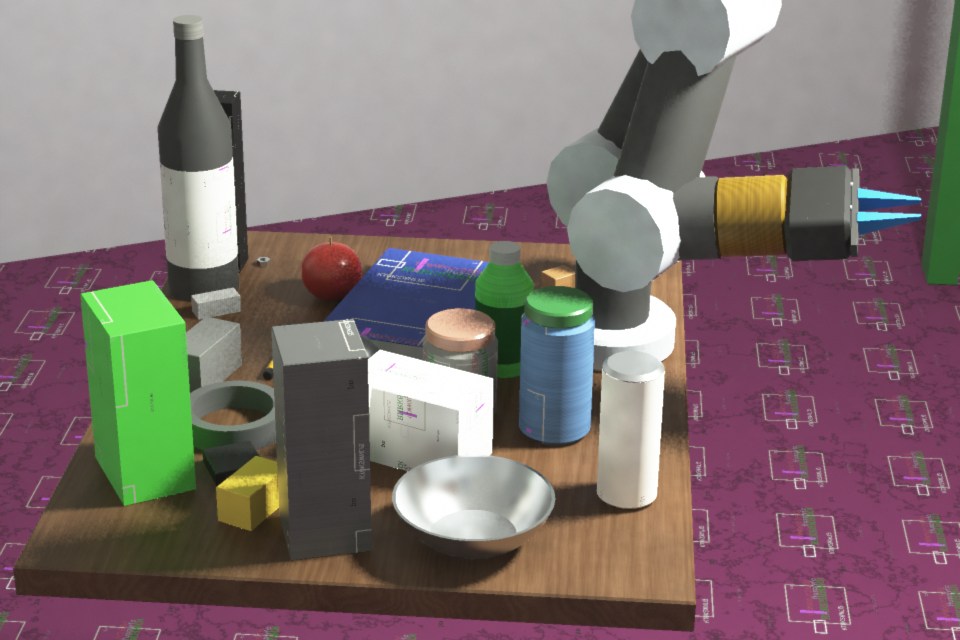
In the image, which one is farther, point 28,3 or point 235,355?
point 28,3

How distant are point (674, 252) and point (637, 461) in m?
0.21

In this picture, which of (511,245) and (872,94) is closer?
(511,245)

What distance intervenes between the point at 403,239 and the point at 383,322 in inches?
10.49

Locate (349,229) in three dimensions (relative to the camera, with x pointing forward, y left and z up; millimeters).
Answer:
(4456, 308, 213)

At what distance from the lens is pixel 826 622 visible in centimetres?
306.7

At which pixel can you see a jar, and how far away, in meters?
[556, 365], 1.712 meters

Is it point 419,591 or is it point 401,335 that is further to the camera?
point 401,335

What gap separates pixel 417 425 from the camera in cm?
168.3

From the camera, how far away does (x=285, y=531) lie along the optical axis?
5.250 ft

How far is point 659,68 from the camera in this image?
5.629 feet

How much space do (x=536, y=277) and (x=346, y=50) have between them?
2.38 metres

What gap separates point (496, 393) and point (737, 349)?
219.9 centimetres

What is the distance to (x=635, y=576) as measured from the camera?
1565 millimetres

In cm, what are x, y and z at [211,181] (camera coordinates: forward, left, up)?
(196.0, 27.8, 14.4)

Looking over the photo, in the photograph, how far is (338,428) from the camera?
1.53 metres

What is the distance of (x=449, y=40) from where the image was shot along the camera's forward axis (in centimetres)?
445.5

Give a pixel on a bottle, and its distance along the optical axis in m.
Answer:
[504, 302], 1.836 m

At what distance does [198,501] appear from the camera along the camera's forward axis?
5.452ft
